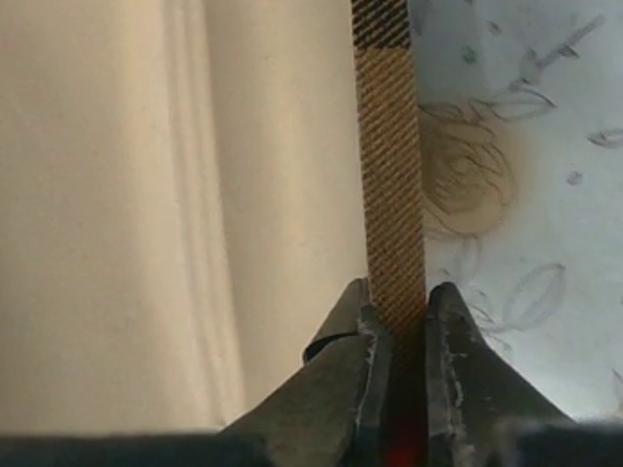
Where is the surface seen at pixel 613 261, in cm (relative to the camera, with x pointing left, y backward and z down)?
(-5.9, -14.6, 0.5)

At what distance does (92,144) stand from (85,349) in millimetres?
45

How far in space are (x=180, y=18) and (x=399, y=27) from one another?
2.36 inches

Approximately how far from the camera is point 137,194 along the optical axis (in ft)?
0.57

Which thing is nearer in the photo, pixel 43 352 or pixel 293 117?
pixel 293 117

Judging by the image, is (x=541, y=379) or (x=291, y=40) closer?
(x=291, y=40)

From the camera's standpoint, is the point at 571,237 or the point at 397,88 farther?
the point at 571,237

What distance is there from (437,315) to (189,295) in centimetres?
7.5

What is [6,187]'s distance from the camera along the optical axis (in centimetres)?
16.9

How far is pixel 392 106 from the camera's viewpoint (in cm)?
12.0

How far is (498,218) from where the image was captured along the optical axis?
6.17 inches

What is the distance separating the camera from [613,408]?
6.31 inches

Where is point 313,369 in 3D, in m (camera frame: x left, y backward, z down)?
(-0.001, -0.100, 0.017)

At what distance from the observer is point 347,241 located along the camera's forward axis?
153 millimetres

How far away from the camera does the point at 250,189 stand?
16.5 centimetres

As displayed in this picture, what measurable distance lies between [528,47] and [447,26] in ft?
0.05

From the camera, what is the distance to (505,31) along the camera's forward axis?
0.455 feet

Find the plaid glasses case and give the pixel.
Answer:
(42, 105)
